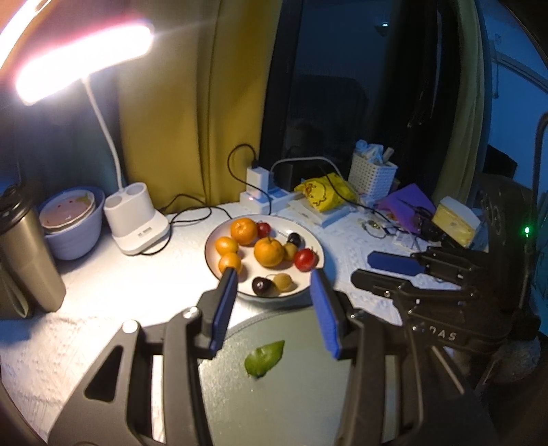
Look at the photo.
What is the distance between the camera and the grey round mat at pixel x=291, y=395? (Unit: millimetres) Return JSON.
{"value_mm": 161}
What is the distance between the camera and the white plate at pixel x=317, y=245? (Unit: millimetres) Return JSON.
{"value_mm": 330}
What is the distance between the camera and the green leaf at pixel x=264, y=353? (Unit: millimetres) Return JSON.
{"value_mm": 198}
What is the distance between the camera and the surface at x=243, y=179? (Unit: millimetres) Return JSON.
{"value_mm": 438}
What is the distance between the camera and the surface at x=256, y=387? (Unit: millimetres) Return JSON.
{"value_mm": 166}
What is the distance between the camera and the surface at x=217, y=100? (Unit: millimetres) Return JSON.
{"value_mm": 310}
